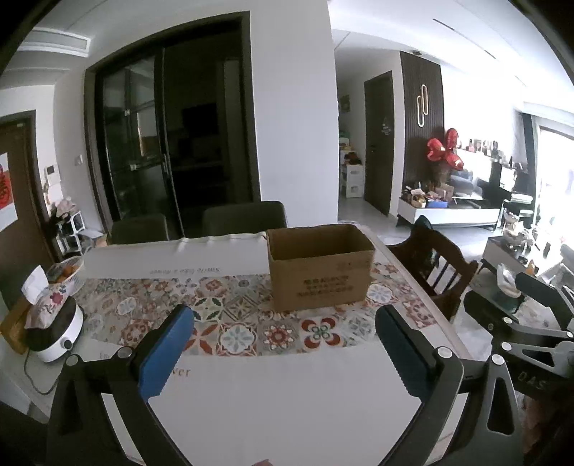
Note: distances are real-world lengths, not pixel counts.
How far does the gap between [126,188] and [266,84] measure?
146.1cm

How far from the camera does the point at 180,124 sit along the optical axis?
1.43m

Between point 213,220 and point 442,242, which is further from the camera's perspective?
point 213,220

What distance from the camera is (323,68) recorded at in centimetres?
117.4

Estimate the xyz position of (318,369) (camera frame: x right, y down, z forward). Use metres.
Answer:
(0.063, 0.235, 0.361)

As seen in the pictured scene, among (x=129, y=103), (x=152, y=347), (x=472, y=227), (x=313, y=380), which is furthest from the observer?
(x=472, y=227)

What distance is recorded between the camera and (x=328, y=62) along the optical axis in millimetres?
1154

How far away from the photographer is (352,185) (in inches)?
141.34

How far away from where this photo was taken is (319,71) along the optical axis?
1.19 metres

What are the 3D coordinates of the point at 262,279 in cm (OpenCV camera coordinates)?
(-6.3, 10.2, 62.4)

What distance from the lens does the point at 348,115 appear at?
366.6 cm

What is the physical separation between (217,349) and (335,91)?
1.64 meters

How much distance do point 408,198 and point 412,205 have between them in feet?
0.45

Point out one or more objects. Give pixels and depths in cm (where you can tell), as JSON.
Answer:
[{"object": "floral fabric pouch", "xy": [46, 308]}, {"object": "table", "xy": [287, 405], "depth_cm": 29.9}, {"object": "patterned tile-print runner", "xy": [222, 311], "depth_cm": 51.3}]

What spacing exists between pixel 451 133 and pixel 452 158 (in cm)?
41.9

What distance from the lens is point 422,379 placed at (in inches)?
2.38

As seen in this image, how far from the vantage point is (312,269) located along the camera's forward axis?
44.6 centimetres

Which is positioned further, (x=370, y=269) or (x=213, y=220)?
(x=213, y=220)
